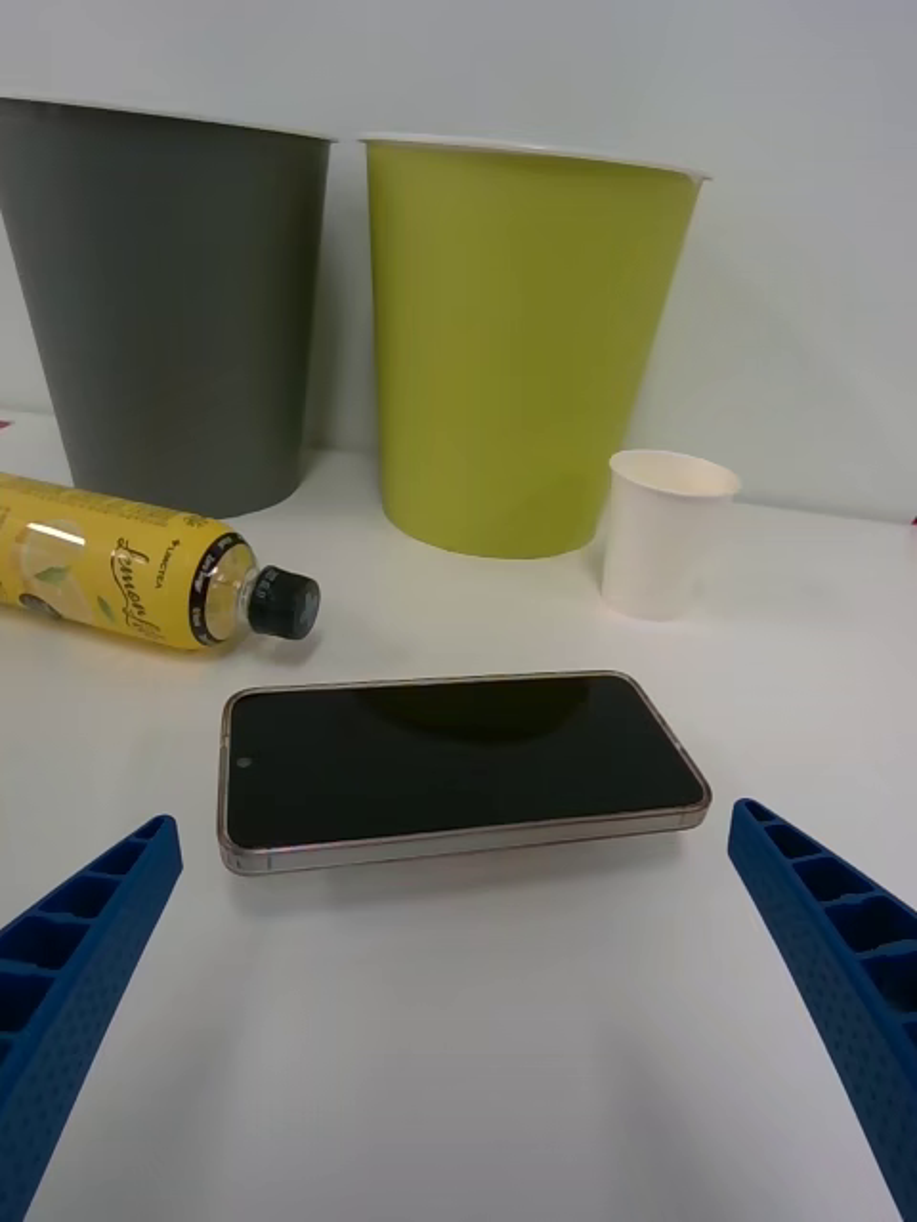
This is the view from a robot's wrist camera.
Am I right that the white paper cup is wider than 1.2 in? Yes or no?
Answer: Yes.
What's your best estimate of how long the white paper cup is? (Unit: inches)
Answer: About 3.9 in.
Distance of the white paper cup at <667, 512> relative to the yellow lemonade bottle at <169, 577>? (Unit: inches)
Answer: About 9.7 in.
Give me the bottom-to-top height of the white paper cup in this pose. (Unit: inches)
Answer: About 3.2 in.
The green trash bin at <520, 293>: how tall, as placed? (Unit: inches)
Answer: About 8.8 in.
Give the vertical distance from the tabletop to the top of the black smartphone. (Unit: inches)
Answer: About 1.5 in.
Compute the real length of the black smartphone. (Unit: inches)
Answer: About 6.4 in.
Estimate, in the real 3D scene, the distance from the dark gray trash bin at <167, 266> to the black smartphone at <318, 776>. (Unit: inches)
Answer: About 12.2 in.
